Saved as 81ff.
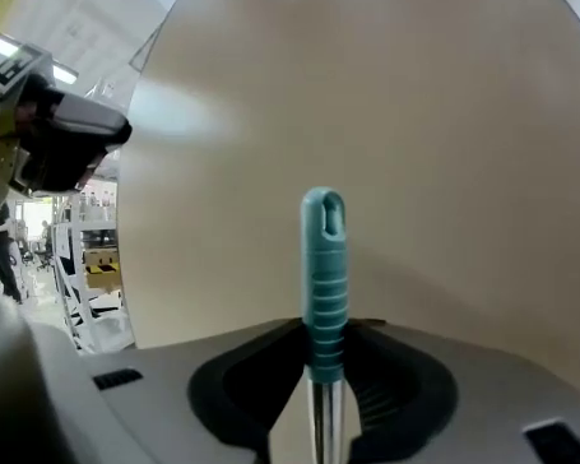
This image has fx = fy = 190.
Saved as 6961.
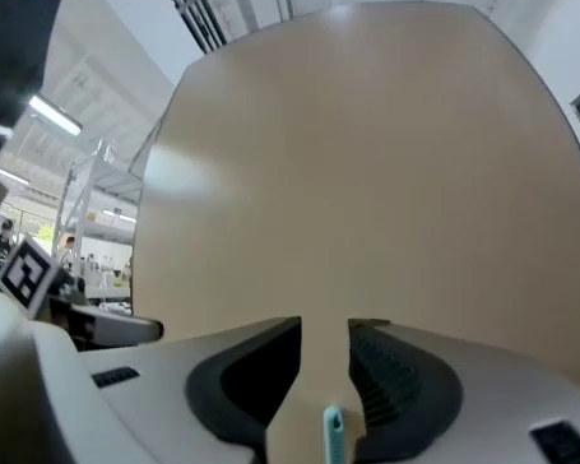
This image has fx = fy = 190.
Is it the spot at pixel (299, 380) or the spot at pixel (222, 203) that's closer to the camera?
The spot at pixel (299, 380)

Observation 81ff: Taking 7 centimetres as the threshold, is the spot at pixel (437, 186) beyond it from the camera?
Yes

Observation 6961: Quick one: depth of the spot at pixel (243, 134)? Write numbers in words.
Thirty centimetres

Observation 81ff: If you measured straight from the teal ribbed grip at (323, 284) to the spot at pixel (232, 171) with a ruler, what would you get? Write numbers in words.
Sixteen centimetres

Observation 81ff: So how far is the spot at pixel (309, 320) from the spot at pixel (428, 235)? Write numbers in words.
Thirteen centimetres

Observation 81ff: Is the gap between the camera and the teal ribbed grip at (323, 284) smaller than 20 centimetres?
Yes

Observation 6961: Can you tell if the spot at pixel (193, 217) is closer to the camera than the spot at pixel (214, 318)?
No

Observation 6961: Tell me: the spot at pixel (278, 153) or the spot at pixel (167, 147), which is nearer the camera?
The spot at pixel (278, 153)

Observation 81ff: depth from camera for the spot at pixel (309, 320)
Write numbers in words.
Nine centimetres

